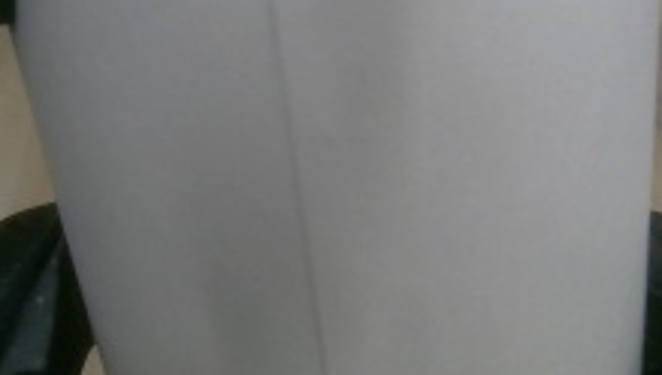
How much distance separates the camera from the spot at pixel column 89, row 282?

2.7 inches.

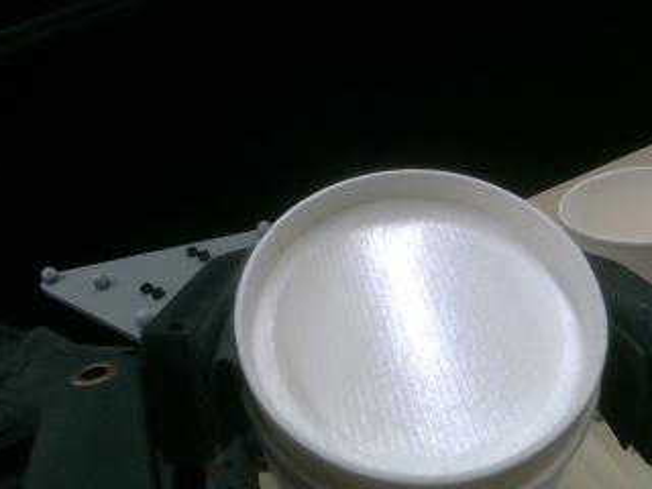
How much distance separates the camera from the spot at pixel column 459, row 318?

3.1 inches.

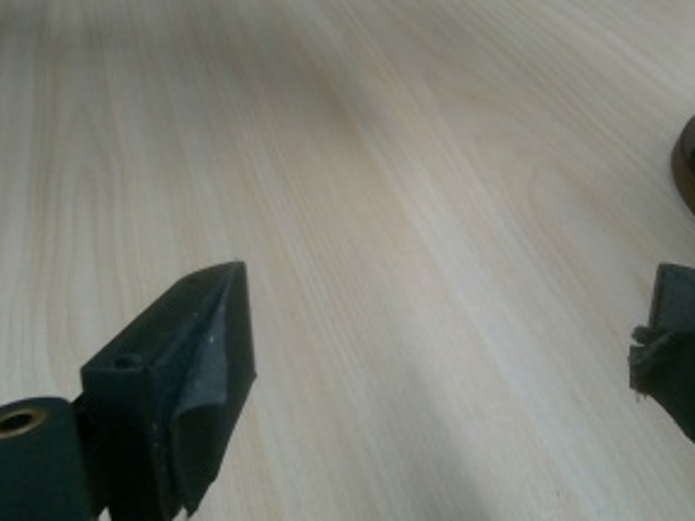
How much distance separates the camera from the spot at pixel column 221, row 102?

10.8 inches.

